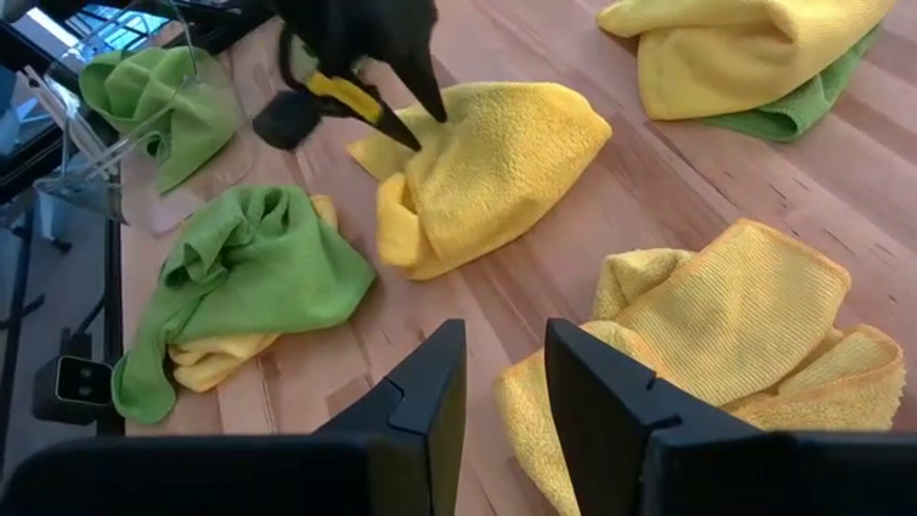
To line the gripper up with the lime green towel at <778, 122> in its own frame, it must move 1.3 inches up.
In this image, the depth of the lime green towel at <778, 122> is roughly 12.1 inches.
From the hand's current position, the lime green towel at <778, 122> is to the right.
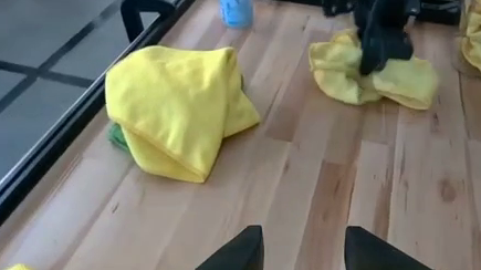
In this image, the depth of the yellow towel at <178, 103> is roughly 16.5 inches.
From the hand's current position, the yellow towel at <178, 103> is to the left.
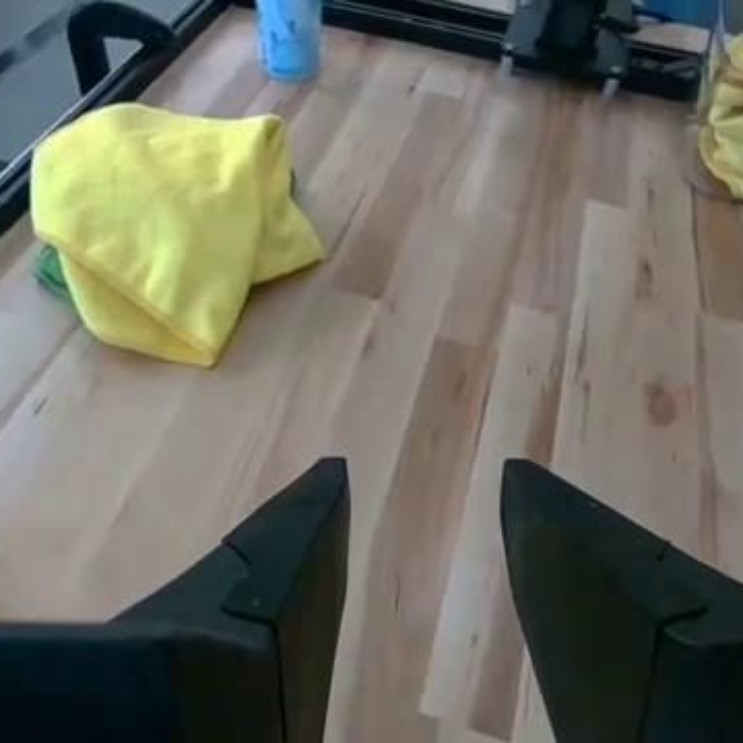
In this image, the depth of the yellow towel at <168, 215> is roughly 16.2 inches.
From the hand's current position, the yellow towel at <168, 215> is to the left.
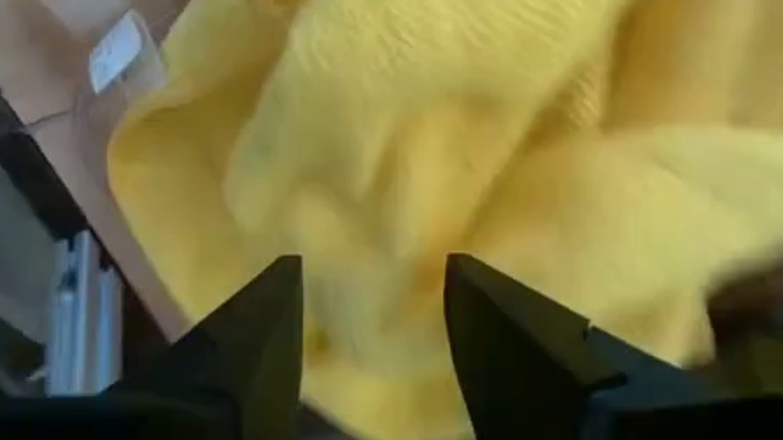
In this image, the depth of the bright yellow microfiber towel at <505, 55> is roughly 3.9 inches.
From the hand's current position, the bright yellow microfiber towel is to the right.
